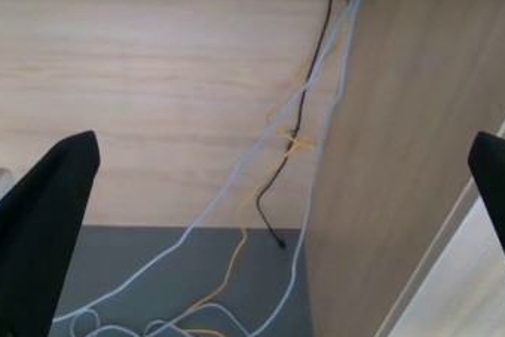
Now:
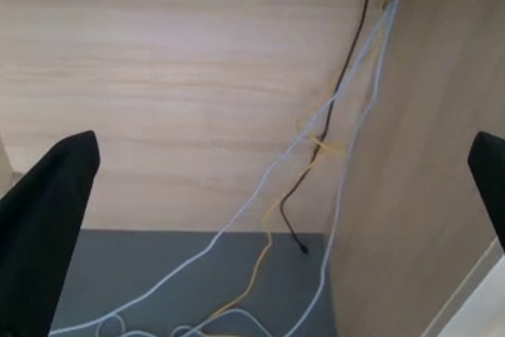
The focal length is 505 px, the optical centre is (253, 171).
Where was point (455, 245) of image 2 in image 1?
[409, 236]
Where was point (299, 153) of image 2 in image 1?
[271, 148]
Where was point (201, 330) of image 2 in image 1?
[175, 324]
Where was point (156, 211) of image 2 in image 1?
[133, 206]
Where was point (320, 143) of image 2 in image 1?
[291, 138]
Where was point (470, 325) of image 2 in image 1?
[424, 316]
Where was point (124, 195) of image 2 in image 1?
[99, 190]
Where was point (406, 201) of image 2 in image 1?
[369, 193]
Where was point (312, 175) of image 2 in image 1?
[286, 171]
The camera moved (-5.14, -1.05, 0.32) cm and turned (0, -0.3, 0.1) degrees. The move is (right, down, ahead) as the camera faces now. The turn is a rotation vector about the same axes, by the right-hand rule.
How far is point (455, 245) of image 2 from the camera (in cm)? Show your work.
Same point in image 1: (409, 236)
Lens distortion: small
Corrected for the turn = (409, 236) rotated by (0, 0.3, -0.1) degrees = (412, 236)
Shift in x = 412 - 455 = -43 px
Pixels from centre = 412 - 253 = 159 px
Depth = (focal length * move right - pixels from centre * move ahead) / shift = (505 * (-5.14) - 159 * 0.32) / (-43) = (-2595.7 - 50.88) / (-43) = -2646.58 / (-43) = 61.5 cm
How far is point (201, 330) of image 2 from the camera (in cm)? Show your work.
Same point in image 1: (175, 324)
Lens distortion: small
Corrected for the turn = (175, 324) rotated by (0, 0.3, -0.1) degrees = (178, 324)
Shift in x = 178 - 201 = -23 px
Pixels from centre = 178 - 253 = -75 px
Depth = (focal length * move right - pixels from centre * move ahead) / shift = (505 * (-5.14) - (-75) * 0.32) / (-23) = (-2595.7 - (-24)) / (-23) = -2571.7 / (-23) = 111.8 cm
